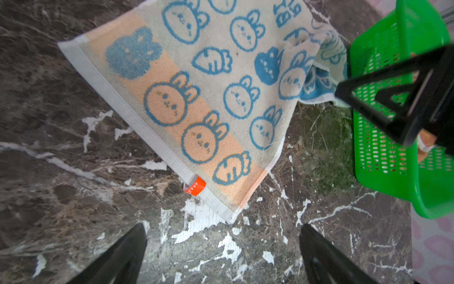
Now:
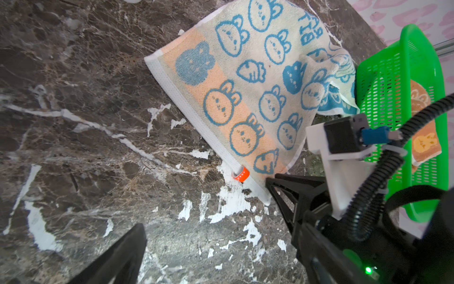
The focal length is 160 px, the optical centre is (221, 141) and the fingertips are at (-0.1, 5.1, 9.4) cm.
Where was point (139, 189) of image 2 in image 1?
[77, 215]
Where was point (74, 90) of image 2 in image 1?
out of view
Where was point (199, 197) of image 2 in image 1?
[159, 215]
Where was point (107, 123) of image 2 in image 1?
[28, 141]
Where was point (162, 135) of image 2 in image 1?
[104, 148]
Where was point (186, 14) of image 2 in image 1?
[127, 2]
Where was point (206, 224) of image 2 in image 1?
[170, 245]
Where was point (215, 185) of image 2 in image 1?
[178, 199]
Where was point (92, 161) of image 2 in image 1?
[11, 189]
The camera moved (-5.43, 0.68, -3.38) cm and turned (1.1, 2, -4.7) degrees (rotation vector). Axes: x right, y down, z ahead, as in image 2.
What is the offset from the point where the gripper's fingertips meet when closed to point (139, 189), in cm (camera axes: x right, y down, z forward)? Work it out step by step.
In image 1: (77, 215)
Lens distortion: small
Without the rotation = (77, 215) rotated by (-1.1, -2, 4.7) degrees = (59, 208)
Shift in x = 59 − 139 = -80 px
Pixels from centre = 59 − 221 = -162 px
Depth = (focal length × move right − pixels from centre × move ahead) ÷ shift = (160 × (-5.43) − (-162) × (-3.38)) ÷ (-80) = (-868.8 − 547.56) ÷ (-80) = -1416.36 ÷ (-80) = 17.7 cm
Right of the camera ≈ -9.0 cm
Down from the camera ≈ 5.0 cm
From the fingertips = (right, down, depth) − fingertips = (-9.0, 5.0, 17.7) − (-0.1, 5.1, 9.4) = (-8.9, -0.1, 8.3) cm
Between the fingers? no
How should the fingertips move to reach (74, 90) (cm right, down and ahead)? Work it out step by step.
In image 1: out of view, so can't triangulate
Depth by eye ≈ 15.6 cm
Right of the camera ≈ -14.4 cm
Down from the camera ≈ -4.7 cm
From the fingertips = (right, down, depth) − fingertips = (-14.4, -4.7, 15.6) − (-0.1, 5.1, 9.4) = (-14.3, -9.8, 6.2) cm
Between the fingers? no
